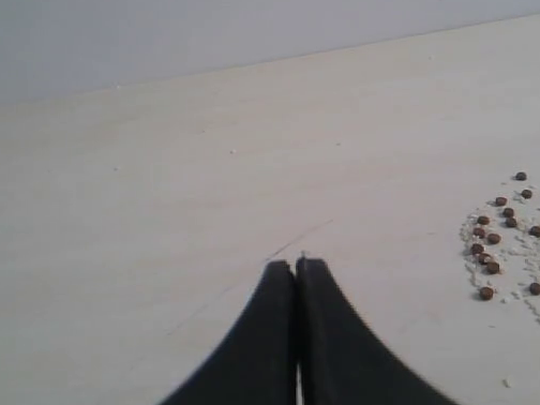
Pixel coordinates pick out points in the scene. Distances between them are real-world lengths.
Input: how far apart pixel (x=168, y=288) and pixel (x=500, y=55)
Output: Looks like 45.9 cm.
Input: What depth would a depth sensor at the camera report for pixel (x=68, y=374)?
Output: It's 35.0 cm away.
Input: Find the real distance, not the image one, between pixel (x=378, y=83) and pixel (x=196, y=360).
Output: Close to 38.2 cm.
Input: Which would the camera see as farther away: pixel (x=500, y=55) or pixel (x=168, y=288)?
Output: Pixel (x=500, y=55) lies farther out.
Input: Estimate how far from the lens pixel (x=321, y=9) is.
Output: 65.1 cm.
Input: Checking: how far is pixel (x=378, y=83) from my camera right now?
Output: Looks like 59.0 cm.
Input: What's the camera's distance to pixel (x=196, y=360)?
Output: Its depth is about 33.9 cm.
